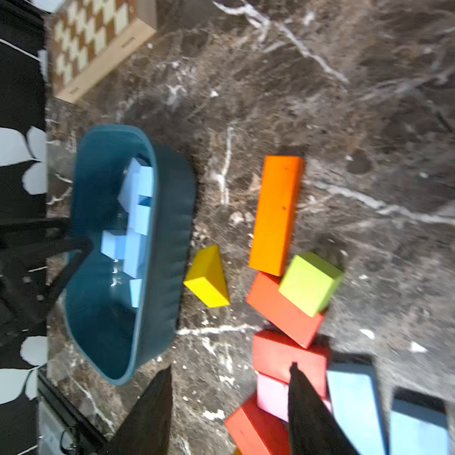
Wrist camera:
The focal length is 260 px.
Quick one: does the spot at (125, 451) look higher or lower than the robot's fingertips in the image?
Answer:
lower
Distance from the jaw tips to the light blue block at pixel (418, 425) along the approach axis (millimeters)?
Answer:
27 millimeters
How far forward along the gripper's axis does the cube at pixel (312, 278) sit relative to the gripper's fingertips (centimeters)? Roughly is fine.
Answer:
8 centimeters
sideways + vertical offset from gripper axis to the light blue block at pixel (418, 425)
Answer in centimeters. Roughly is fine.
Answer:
11 centimeters to the right; 8 centimeters down
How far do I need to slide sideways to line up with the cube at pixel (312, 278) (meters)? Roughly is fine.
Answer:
0.06 meters to the right
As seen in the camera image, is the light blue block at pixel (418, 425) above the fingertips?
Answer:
no
